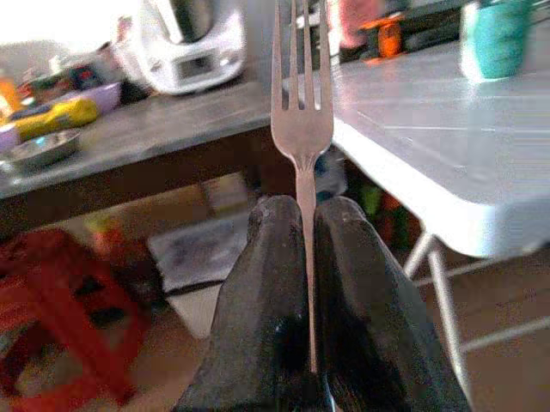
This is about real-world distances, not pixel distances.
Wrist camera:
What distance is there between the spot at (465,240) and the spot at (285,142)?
17.6 cm

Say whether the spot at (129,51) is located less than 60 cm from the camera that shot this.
no

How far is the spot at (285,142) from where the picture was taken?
12.3 cm

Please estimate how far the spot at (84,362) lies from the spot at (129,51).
88.9 cm

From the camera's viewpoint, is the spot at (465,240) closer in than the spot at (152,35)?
yes

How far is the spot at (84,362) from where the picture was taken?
91.6 cm

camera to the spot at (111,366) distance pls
95.3 cm

